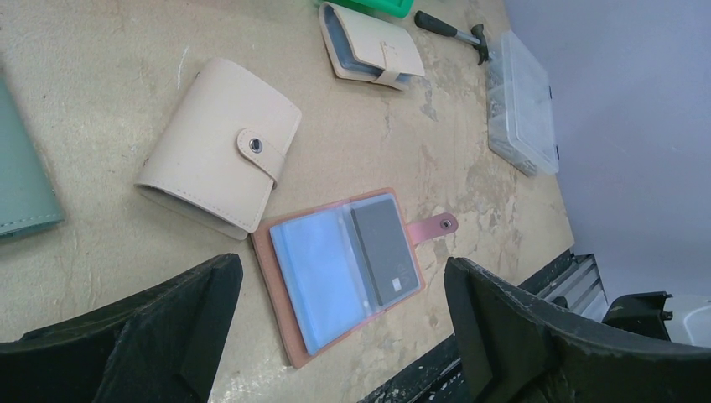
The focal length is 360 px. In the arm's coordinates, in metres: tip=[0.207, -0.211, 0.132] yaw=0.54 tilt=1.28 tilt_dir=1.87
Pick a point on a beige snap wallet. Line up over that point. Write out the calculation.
Beige snap wallet: pixel (208, 175)
Spot straight below the gripper: (228, 289)
Error right in the image ≈ -0.034 m
Error up in the image ≈ 0.060 m
Image right, in the arm's axes = (cos(yaw), sin(yaw)) = (cos(0.54), sin(0.54)) = (0.858, 0.514)
Image up, in the arm's axes = (-sin(yaw), cos(yaw)) = (-0.514, 0.858)
Move = error right * image right + error up * image up = -0.034 * (0.858, 0.514) + 0.060 * (-0.514, 0.858) = (-0.060, 0.034) m
Goal = tip + move = (0.207, -0.211) + (-0.060, 0.034) = (0.147, -0.177) m
Length of the move = sqrt((-0.060)^2 + 0.034^2) = 0.069 m
Lined up already (within 0.02 m)? 0.069 >= 0.02, so no
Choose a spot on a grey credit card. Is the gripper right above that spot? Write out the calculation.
Grey credit card: pixel (376, 217)
Spot straight below the gripper: (228, 289)
Error right in the image ≈ 0.120 m
Error up in the image ≈ 0.072 m
Image right, in the arm's axes = (cos(yaw), sin(yaw)) = (cos(0.54), sin(0.54)) = (0.858, 0.514)
Image up, in the arm's axes = (-sin(yaw), cos(yaw)) = (-0.514, 0.858)
Move = error right * image right + error up * image up = 0.120 * (0.858, 0.514) + 0.072 * (-0.514, 0.858) = (0.066, 0.123) m
Goal = tip + move = (0.207, -0.211) + (0.066, 0.123) = (0.273, -0.088) m
Length of the move = sqrt(0.066^2 + 0.123^2) = 0.140 m
Lined up (within 0.02 m)? 0.140 >= 0.02, so no
